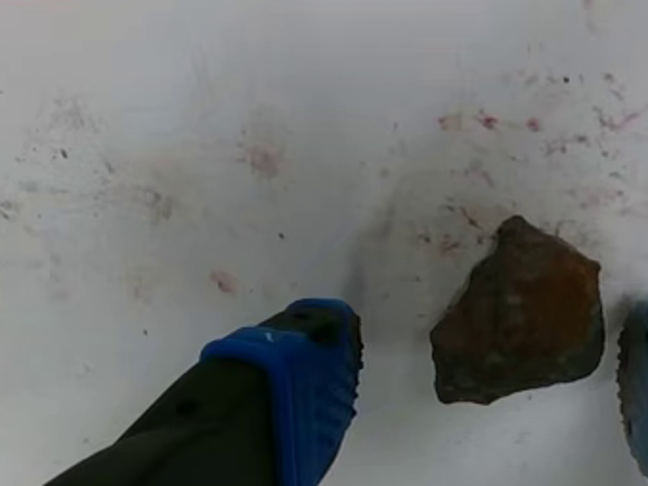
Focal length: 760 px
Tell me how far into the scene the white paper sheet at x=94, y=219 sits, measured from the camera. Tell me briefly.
About 0.121 meters.
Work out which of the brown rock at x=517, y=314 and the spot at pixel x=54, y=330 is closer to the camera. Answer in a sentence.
The brown rock at x=517, y=314 is in front.
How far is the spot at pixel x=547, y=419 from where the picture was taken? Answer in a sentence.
Its depth is about 0.122 meters.
